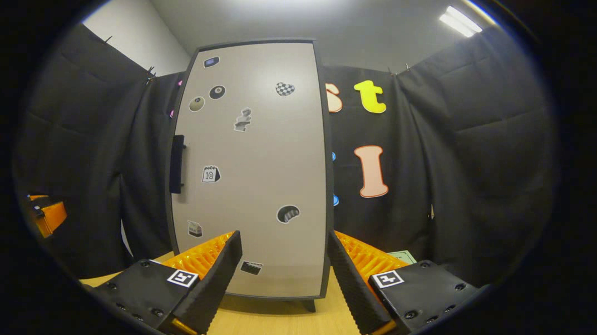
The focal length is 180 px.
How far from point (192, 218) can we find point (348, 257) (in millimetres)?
391

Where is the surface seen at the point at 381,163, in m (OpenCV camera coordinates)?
(0.494, -0.021, 0.978)

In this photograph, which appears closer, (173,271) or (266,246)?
(173,271)

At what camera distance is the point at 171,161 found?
0.324m

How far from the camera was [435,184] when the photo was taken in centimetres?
69.3

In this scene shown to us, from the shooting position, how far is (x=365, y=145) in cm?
102.9

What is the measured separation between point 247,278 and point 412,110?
1.133 meters

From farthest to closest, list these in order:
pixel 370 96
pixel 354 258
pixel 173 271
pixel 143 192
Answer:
pixel 370 96 > pixel 143 192 > pixel 354 258 > pixel 173 271

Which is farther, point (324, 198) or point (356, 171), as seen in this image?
point (356, 171)

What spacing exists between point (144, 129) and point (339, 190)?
53.75 inches

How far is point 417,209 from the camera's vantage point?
0.783m

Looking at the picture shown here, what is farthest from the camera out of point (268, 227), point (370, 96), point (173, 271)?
point (370, 96)

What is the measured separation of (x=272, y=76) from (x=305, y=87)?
0.294ft

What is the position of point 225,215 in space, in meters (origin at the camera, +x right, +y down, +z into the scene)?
(-0.159, 0.124, 0.358)

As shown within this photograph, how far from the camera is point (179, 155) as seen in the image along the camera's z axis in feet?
1.078

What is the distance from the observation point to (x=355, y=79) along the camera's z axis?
112.9cm

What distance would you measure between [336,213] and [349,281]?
3.105 ft

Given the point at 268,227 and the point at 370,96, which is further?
the point at 370,96

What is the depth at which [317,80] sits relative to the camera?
15.09 inches

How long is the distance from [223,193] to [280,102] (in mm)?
263

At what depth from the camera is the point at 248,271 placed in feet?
1.171

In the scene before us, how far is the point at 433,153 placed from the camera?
2.347ft

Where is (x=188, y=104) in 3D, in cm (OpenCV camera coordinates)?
(-28.4, -18.3, 37.0)
